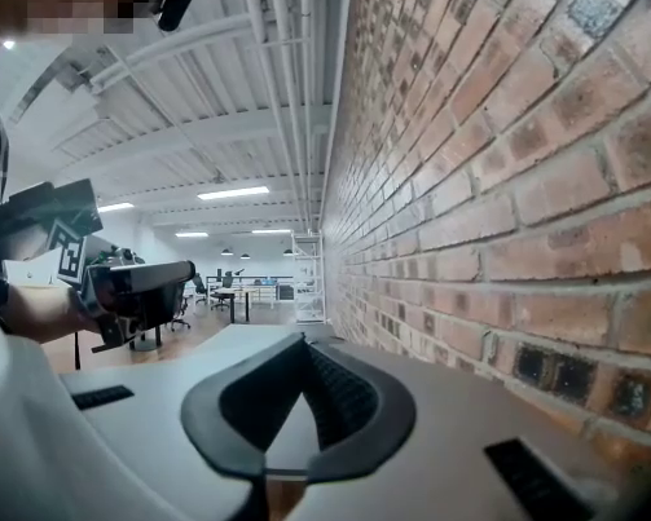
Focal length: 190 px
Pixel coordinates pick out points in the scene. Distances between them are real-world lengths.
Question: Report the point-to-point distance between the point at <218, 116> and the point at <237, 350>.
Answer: Roughly 242.7 cm in a straight line.

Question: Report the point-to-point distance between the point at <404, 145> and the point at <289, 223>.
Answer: Roughly 408.7 cm in a straight line.

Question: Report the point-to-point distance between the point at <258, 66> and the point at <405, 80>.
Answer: Roughly 177.8 cm in a straight line.

